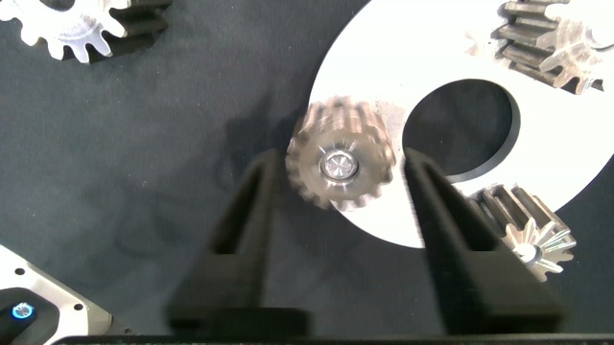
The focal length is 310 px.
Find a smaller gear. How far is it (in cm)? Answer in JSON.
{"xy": [341, 164], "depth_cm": 10.8}
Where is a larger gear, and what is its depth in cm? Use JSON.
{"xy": [81, 28], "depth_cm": 10.2}
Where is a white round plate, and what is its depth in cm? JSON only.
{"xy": [384, 57], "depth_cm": 12.4}
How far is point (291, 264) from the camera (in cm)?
19.5
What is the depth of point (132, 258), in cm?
20.4
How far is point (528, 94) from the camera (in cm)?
12.7
